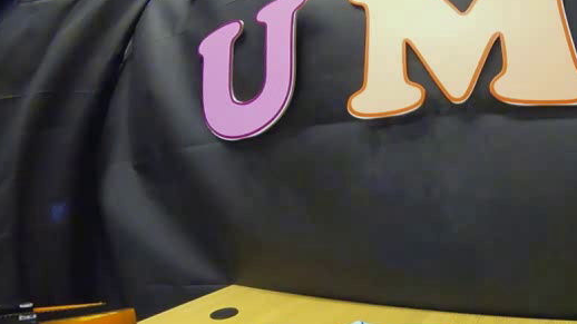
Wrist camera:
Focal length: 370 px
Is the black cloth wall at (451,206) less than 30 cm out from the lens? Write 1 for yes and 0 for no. 0
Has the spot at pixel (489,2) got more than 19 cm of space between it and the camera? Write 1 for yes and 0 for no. 1
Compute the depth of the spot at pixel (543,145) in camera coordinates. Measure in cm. 38.3 cm.
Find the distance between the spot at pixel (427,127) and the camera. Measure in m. I'd say 0.485 m.
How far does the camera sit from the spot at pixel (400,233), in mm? 506 mm, roughly.
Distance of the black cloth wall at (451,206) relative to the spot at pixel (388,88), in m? Estimated: 0.226 m.
